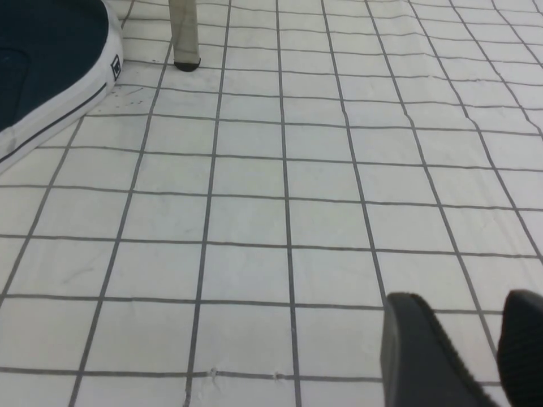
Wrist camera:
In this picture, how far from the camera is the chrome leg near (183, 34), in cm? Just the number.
44.2
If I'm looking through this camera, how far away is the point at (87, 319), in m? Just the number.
0.265
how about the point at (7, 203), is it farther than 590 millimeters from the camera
no
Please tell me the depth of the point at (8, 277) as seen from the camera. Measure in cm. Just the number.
28.4
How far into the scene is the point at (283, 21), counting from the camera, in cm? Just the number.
55.0
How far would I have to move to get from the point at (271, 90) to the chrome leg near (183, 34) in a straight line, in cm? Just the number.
8.9
